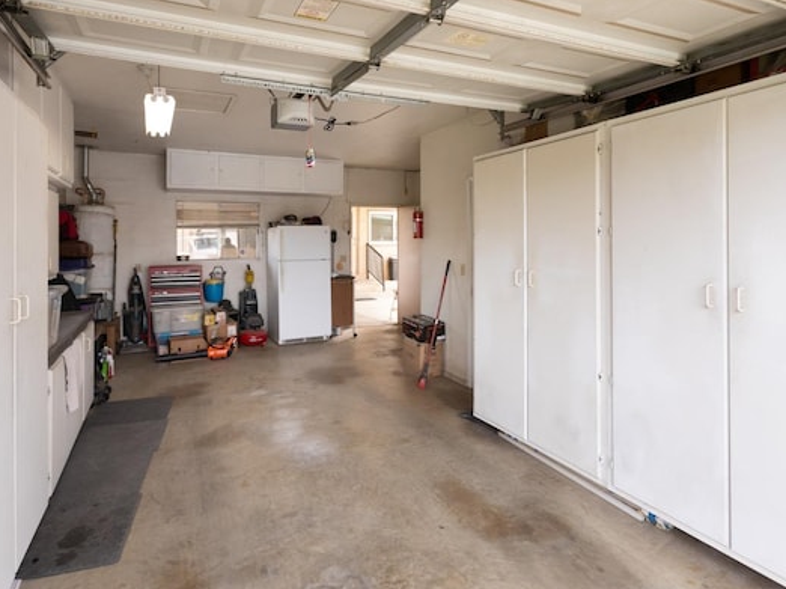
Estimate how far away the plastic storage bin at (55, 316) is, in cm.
279.7
